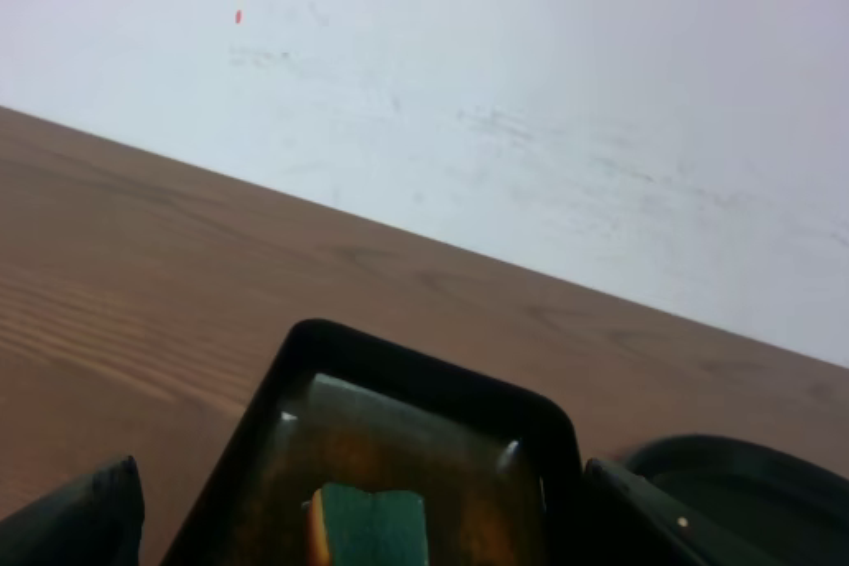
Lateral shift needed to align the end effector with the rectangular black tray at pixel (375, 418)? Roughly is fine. 1 cm right
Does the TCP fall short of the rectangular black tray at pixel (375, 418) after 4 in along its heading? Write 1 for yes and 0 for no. 1
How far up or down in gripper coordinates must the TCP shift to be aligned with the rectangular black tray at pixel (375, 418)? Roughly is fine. 15 cm down
